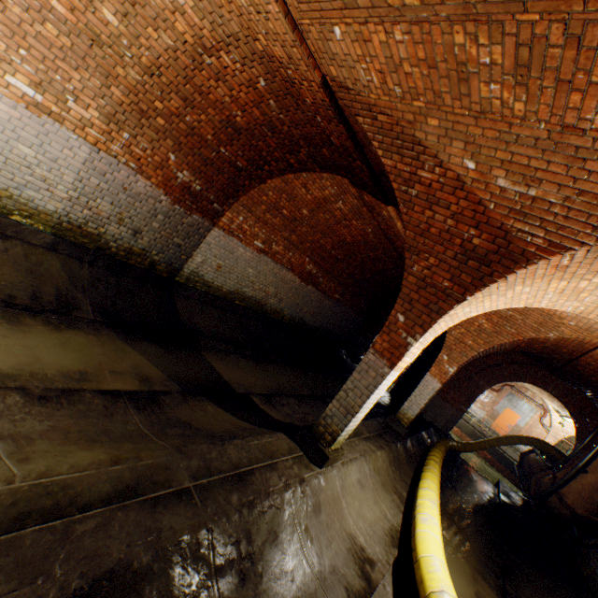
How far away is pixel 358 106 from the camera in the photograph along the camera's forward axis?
383 centimetres

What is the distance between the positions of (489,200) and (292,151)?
4019 millimetres

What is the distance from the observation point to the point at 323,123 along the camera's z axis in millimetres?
4688

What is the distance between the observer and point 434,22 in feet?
7.52

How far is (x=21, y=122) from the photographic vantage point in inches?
165

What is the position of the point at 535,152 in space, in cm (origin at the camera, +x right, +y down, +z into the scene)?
(212, -131, 267)

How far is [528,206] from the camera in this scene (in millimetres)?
3020

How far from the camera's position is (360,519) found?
448 centimetres

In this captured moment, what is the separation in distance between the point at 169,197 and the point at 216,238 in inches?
57.1

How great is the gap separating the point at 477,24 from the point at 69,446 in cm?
463

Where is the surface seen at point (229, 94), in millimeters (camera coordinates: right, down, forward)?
(-1151, -3377, 4945)

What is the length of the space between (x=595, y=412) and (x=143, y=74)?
1515 centimetres

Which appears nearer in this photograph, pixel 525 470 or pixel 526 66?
pixel 526 66

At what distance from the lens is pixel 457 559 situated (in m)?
5.57

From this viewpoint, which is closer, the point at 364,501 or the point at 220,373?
the point at 364,501

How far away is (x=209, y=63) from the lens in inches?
176

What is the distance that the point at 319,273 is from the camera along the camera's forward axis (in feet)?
34.2

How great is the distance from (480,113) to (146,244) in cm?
596

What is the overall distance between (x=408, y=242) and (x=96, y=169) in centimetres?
519

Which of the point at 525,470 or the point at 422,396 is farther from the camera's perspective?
the point at 525,470

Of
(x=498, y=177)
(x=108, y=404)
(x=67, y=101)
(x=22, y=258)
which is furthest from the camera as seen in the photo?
(x=22, y=258)

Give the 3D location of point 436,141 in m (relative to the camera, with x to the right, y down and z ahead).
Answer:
(1.54, -1.76, 3.34)

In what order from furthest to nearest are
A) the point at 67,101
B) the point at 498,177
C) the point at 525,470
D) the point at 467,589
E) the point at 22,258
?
the point at 525,470 > the point at 467,589 > the point at 22,258 > the point at 67,101 > the point at 498,177
